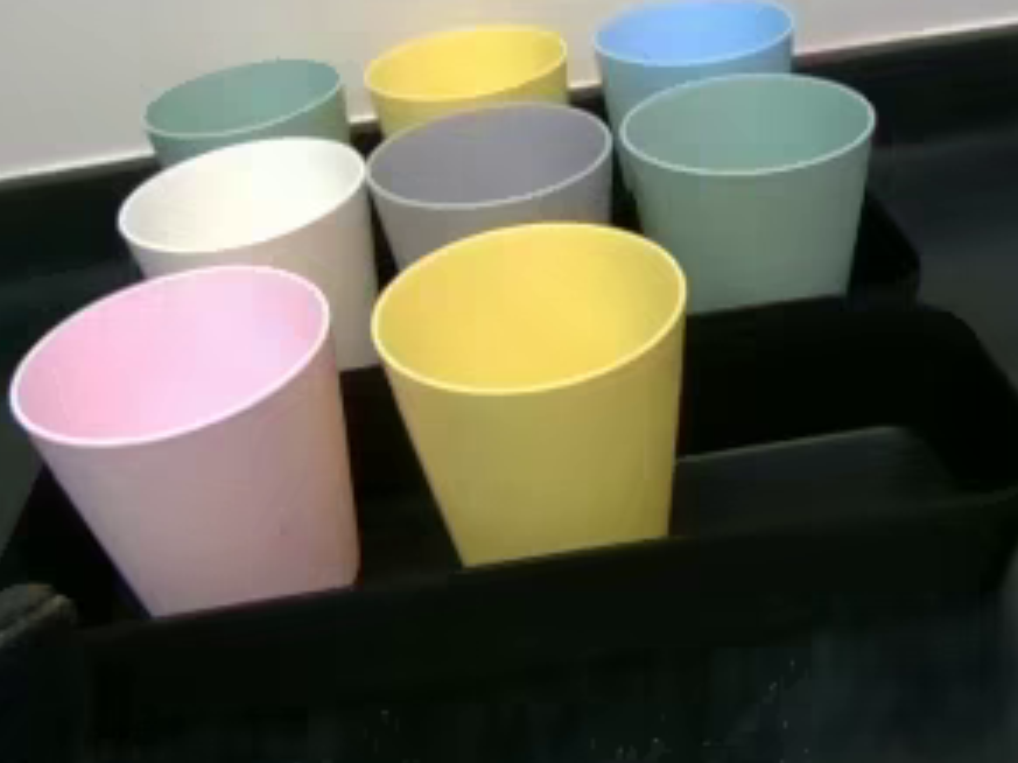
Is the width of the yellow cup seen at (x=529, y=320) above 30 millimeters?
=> Yes.
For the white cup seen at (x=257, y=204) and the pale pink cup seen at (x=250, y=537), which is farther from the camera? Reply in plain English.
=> The white cup is further away.
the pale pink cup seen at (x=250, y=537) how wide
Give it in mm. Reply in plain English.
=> 65 millimeters or so.
